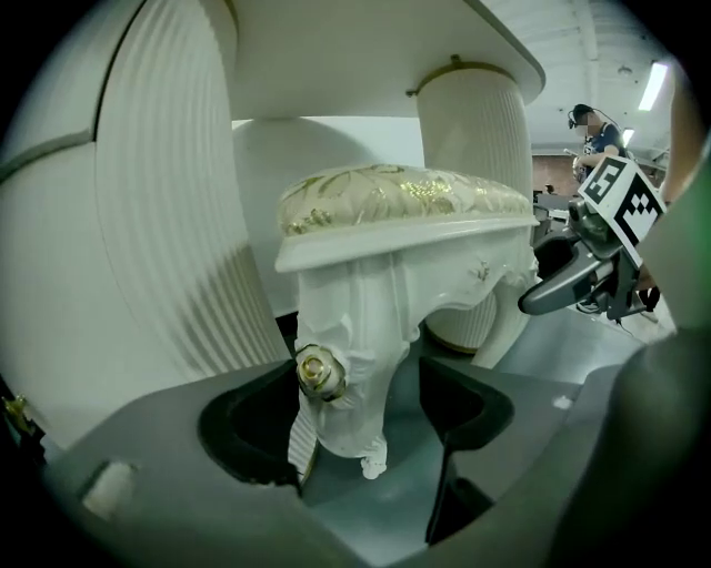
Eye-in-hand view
Operator: what is distance of the point at (398, 145) to the camera
No need to be exact.
Robot: 57cm from the camera.
Operator: Find the depth of the point at (258, 161). No need to be exact.
Robot: About 39cm.
Operator: Depth of the point at (440, 146) from the viewer? No need to be exact.
Robot: Somewhere near 29cm.
Operator: Can you estimate how far the point at (398, 145) is from the point at (291, 135)? No need to be exact.
Robot: That's roughly 43cm.
Operator: In terms of distance from the camera, by what margin does the point at (291, 135) exceed the point at (452, 156)? No need to be exact.
Robot: That's about 12cm.
